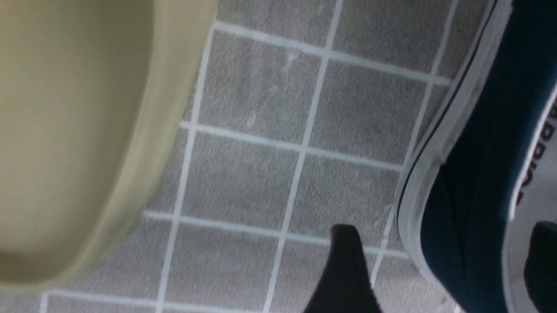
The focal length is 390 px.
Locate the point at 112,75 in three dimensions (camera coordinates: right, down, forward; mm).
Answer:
(-61, -31, 138)

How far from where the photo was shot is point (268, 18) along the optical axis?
16.0 cm

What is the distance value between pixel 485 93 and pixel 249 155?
3.66 inches

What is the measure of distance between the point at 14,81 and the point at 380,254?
0.536ft

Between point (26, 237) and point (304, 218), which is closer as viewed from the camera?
point (26, 237)

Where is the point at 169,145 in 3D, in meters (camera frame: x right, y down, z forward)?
(-0.046, -0.007, 0.154)

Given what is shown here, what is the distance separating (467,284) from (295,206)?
75 mm

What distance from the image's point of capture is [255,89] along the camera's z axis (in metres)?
0.165

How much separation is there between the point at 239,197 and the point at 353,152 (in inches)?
2.13

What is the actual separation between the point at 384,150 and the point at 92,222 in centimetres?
12.1

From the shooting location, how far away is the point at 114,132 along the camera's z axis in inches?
5.37

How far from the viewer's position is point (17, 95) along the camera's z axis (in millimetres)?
136

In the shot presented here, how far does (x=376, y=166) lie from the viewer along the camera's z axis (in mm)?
178

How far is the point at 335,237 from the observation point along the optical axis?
10.6 cm

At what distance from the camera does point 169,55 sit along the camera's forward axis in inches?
4.86

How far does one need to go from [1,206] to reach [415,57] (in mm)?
172

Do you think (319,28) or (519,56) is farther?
(319,28)

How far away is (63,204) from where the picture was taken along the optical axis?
0.145 meters

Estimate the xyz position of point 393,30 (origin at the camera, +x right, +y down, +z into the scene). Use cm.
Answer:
(4.5, -5.6, 16.6)

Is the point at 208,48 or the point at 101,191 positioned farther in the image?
the point at 208,48

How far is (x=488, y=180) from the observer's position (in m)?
0.121

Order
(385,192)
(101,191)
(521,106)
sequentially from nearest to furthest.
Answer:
(521,106) < (101,191) < (385,192)

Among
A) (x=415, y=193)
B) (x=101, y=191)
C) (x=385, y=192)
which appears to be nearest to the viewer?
(x=101, y=191)
